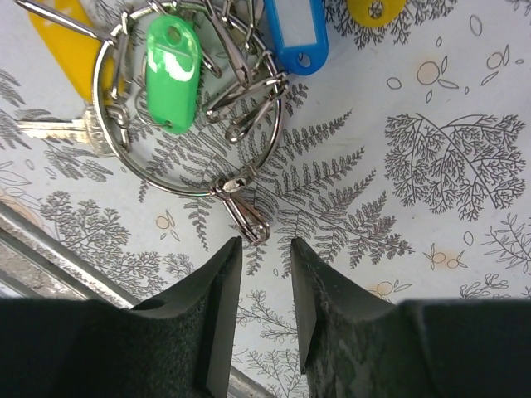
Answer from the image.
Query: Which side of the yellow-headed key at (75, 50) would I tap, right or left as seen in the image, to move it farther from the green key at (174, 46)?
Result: right
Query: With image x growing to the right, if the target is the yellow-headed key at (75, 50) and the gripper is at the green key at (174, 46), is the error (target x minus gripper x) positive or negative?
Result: negative
